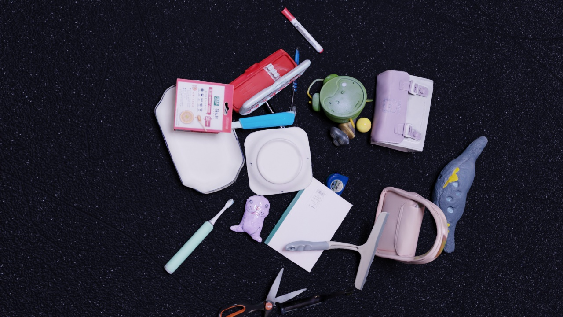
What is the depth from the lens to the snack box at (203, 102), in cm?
91.4
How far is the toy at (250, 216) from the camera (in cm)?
99.4
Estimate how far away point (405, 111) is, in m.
1.046
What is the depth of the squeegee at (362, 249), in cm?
103.5
